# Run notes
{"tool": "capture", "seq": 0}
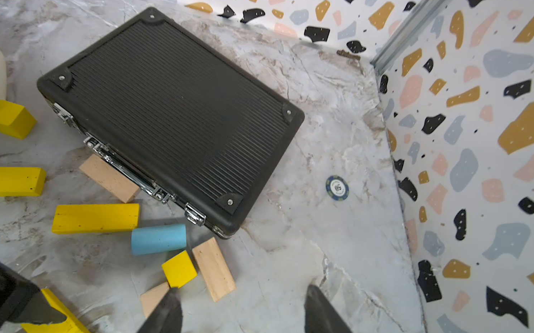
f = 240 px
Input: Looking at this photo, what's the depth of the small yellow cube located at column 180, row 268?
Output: 26.2 cm.
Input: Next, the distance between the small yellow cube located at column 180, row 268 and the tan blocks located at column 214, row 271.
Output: 3.9 cm.
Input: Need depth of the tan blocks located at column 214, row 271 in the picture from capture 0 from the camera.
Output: 27.3 cm.
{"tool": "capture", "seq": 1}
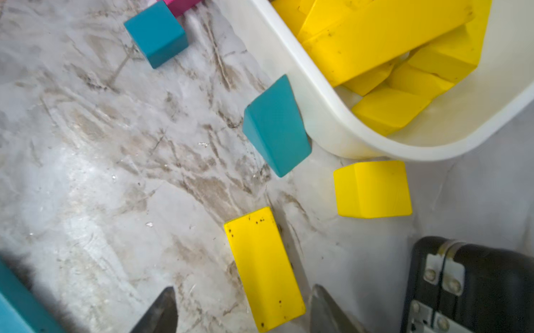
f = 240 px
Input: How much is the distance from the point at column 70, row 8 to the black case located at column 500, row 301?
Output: 29.0 cm.
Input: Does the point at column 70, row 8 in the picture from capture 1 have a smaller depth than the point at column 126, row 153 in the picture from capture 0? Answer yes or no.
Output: Yes.
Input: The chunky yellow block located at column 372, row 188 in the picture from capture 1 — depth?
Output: 14.1 cm.
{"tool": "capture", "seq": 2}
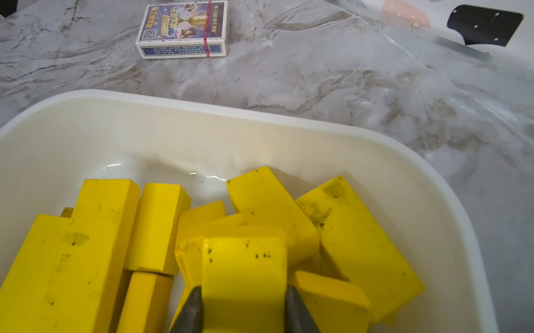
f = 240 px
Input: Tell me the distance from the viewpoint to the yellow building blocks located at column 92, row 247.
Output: 11.3 cm.
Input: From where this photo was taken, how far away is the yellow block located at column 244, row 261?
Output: 7.8 cm.
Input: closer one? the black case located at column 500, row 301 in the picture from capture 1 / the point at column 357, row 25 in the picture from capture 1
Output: The black case located at column 500, row 301 in the picture from capture 1.
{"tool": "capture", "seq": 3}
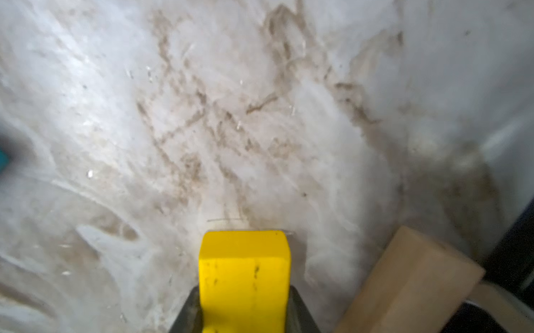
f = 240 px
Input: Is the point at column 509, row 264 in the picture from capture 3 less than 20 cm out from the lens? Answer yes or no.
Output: Yes.
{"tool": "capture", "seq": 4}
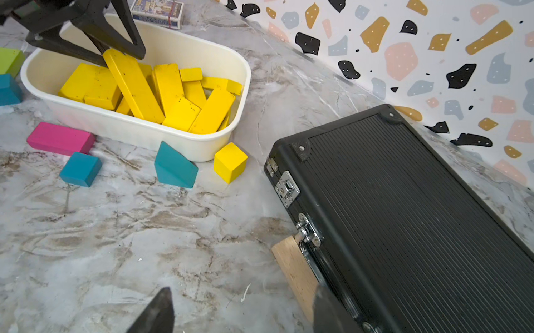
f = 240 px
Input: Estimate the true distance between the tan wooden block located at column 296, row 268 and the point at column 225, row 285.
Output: 7.5 cm.
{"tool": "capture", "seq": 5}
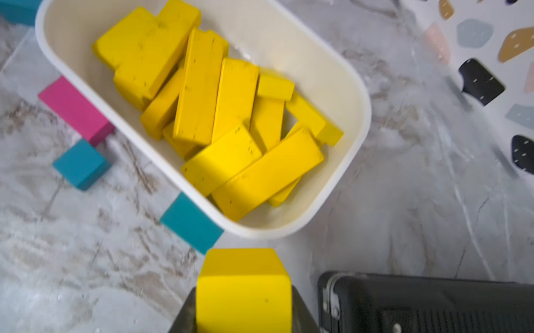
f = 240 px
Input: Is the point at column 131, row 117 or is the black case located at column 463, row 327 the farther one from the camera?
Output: The point at column 131, row 117.
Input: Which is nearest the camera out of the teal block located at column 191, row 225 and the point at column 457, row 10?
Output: The teal block located at column 191, row 225.
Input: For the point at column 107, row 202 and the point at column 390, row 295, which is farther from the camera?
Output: The point at column 107, row 202.
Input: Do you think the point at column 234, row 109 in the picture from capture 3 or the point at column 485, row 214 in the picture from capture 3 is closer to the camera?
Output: The point at column 234, row 109 in the picture from capture 3.
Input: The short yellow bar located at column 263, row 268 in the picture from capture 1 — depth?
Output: 14.1 cm.
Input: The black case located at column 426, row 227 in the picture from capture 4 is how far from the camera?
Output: 26.6 cm.
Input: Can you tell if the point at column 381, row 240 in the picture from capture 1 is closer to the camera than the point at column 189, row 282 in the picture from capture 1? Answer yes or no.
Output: No.
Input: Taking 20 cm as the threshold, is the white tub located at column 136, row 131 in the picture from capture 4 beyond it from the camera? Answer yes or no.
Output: Yes.
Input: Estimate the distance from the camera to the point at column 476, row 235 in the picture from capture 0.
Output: 37.1 cm.
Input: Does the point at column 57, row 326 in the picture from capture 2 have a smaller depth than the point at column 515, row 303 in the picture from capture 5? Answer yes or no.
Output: Yes.
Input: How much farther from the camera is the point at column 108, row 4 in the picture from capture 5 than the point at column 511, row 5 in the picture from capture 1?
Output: 3.1 cm.
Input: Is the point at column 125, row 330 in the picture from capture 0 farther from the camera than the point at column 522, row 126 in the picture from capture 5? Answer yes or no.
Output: No.
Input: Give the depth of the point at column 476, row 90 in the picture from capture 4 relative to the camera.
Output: 42.9 cm.
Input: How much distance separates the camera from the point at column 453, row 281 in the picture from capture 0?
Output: 38.8 cm.
